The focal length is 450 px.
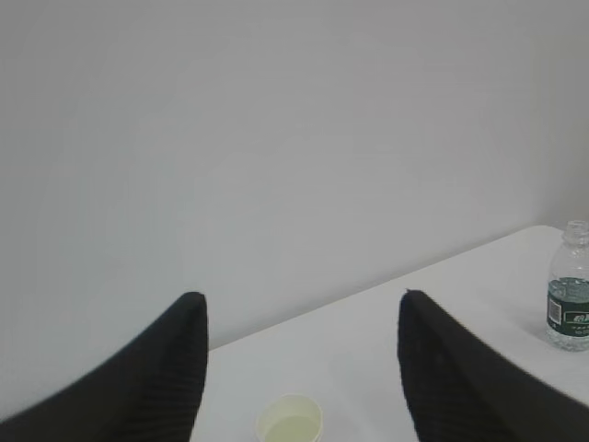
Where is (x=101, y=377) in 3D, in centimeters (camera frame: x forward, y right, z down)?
(7.7, -3.3, 2.9)

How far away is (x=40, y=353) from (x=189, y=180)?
30.9 centimetres

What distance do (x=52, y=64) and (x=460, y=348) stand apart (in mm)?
540

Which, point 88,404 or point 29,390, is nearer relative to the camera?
point 88,404

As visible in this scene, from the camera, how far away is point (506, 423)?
0.215ft

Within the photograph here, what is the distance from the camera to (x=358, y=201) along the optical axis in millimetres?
737

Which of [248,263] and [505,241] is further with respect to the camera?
[505,241]

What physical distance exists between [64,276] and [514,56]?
0.763 m

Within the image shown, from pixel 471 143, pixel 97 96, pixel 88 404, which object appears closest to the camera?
pixel 88 404

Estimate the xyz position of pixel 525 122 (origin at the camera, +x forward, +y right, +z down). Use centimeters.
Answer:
(82.1, 41.6, -15.0)

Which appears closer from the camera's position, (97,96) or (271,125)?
(97,96)

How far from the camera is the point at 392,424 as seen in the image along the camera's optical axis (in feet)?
1.756

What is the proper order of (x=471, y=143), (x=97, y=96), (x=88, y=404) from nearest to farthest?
(x=88, y=404)
(x=97, y=96)
(x=471, y=143)

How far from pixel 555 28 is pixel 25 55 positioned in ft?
2.606

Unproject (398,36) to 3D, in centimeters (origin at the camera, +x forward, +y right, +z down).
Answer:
(66.0, 15.1, -24.6)

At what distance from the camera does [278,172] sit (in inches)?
26.01

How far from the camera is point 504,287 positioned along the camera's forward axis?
2.468ft

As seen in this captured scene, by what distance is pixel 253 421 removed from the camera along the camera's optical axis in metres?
0.568

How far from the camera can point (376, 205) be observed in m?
0.756

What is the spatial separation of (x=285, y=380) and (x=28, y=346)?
34.7 cm

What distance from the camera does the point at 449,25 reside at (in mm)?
687

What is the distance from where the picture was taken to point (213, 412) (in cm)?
58.9

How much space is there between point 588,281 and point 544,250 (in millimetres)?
281
